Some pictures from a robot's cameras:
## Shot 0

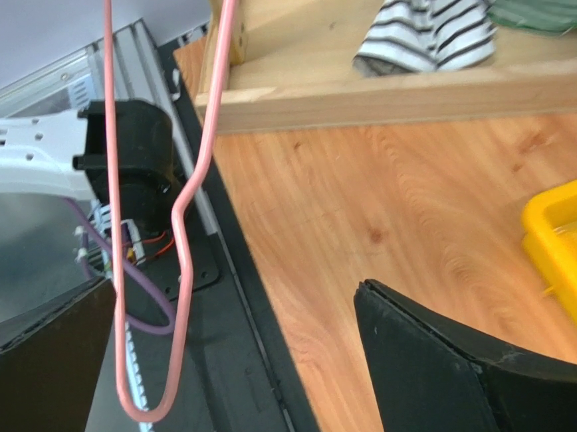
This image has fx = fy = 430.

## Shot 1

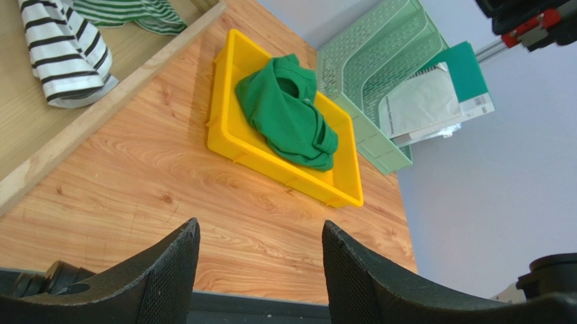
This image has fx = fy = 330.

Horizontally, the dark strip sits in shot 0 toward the right.
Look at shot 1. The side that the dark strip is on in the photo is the left.
